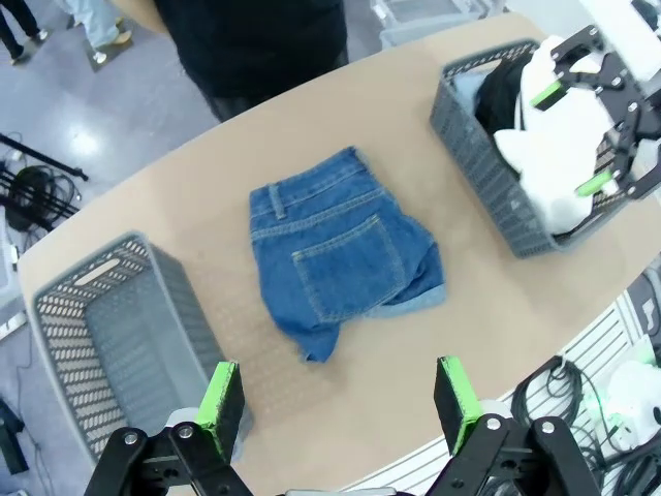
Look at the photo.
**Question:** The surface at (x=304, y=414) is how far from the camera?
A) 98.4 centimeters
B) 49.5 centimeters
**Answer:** B) 49.5 centimeters

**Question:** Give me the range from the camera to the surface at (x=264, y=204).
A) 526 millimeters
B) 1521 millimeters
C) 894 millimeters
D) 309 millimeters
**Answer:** A) 526 millimeters

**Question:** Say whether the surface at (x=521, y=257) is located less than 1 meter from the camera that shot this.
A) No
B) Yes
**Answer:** B) Yes

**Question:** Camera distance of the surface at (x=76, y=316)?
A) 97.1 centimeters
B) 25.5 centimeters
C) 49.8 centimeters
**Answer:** C) 49.8 centimeters

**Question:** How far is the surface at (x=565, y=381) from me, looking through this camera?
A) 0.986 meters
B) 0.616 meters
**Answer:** B) 0.616 meters

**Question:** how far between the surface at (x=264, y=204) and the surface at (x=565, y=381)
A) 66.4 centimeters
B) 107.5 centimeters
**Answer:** A) 66.4 centimeters

